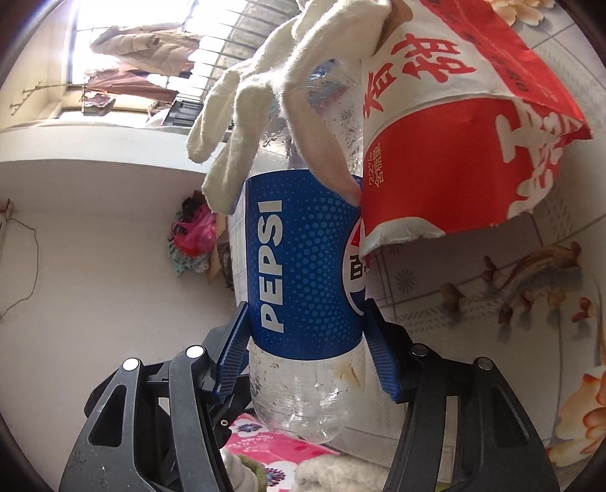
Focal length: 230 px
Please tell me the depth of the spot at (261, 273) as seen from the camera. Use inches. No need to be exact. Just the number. 4
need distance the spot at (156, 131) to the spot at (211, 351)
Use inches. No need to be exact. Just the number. 57
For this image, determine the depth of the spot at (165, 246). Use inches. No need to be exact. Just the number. 51
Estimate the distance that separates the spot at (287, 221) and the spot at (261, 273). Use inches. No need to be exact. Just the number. 1
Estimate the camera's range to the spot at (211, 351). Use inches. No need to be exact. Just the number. 3
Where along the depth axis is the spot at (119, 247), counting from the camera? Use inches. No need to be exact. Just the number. 44
